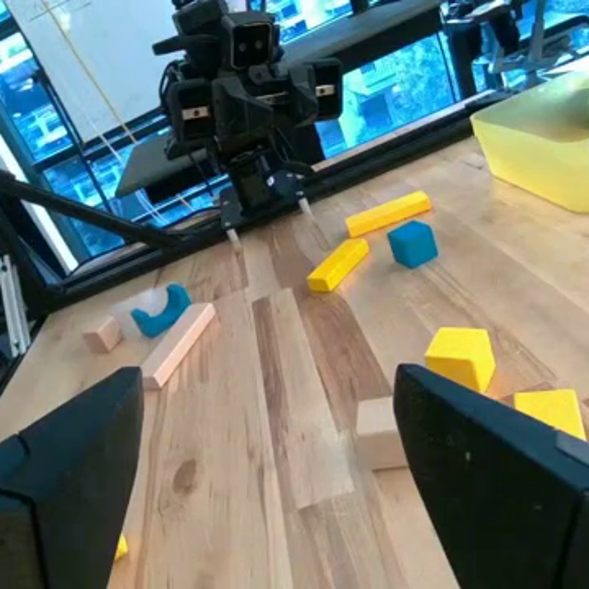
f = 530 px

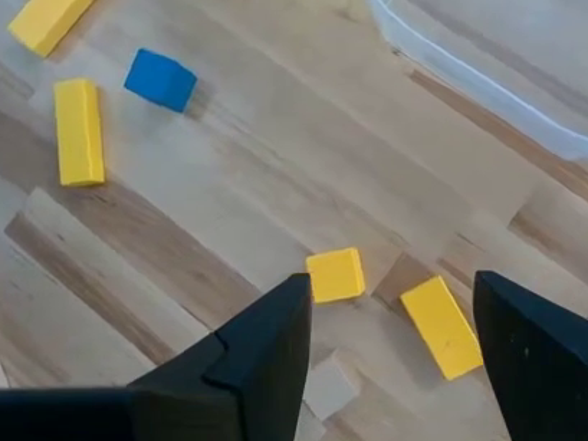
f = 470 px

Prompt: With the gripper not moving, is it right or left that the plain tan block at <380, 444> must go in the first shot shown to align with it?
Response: left

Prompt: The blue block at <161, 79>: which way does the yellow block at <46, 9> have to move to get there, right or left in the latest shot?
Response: right

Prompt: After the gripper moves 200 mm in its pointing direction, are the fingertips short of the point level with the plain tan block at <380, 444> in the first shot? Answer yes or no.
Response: No.

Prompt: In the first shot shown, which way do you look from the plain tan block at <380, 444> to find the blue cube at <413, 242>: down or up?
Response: up

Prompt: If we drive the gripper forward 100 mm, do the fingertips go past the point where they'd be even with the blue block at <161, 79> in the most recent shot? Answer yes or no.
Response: No.

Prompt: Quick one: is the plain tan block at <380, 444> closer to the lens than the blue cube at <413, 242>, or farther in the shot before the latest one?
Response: closer

